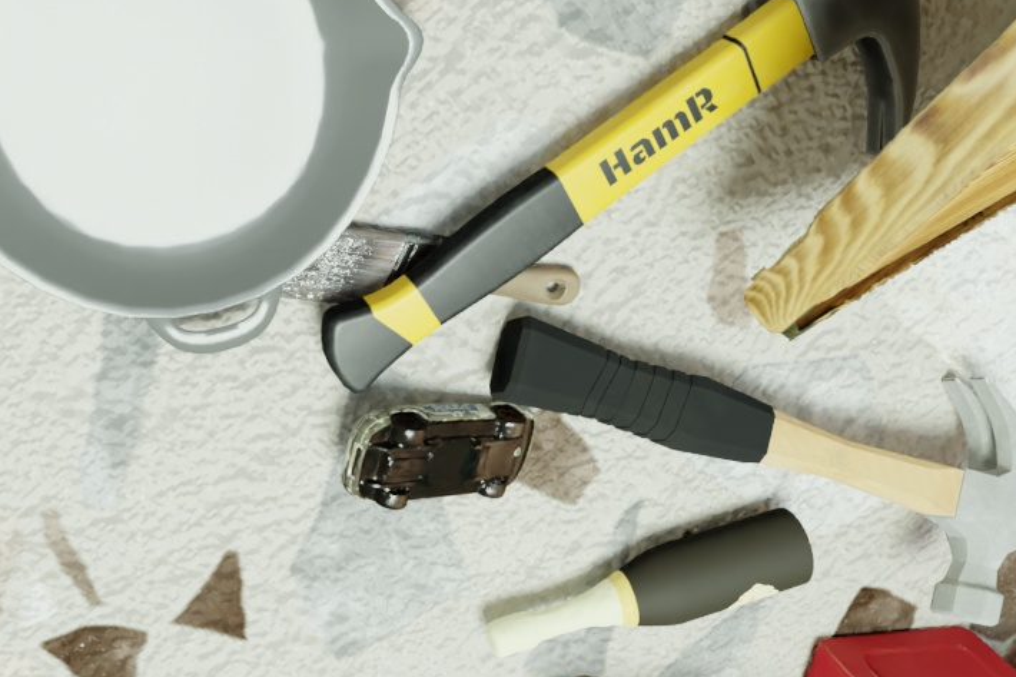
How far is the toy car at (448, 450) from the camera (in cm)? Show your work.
Edge pixels: (346, 461), (529, 450)
Physical size parallel to the image plane ≈ 9.1 cm
Apparent size = √((529 − 346)² + (461 − 450)²) = 183 px
Focal length ≈ 1310 px
Distance from the camera = focal length × physical size / apparent size = 1310 × 9.1 / 183 = 65.1 cm
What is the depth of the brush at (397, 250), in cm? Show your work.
Edge pixels: (282, 287), (579, 289)
Physical size parallel to the image plane ≈ 13.9 cm
Apparent size = √((579 − 282)² + (289 − 287)²) = 297 px
Distance from the camera = focal length × physical size / apparent size = 1310 × 13.9 / 297 = 61.3 cm
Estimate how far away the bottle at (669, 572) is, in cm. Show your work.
Edge pixels: (490, 644), (808, 539)
Physical size parallel to the image plane ≈ 18.5 cm
Apparent size = √((808 − 490)² + (644 − 539)²) = 335 px
Distance from the camera = focal length × physical size / apparent size = 1310 × 18.5 / 335 = 72.3 cm
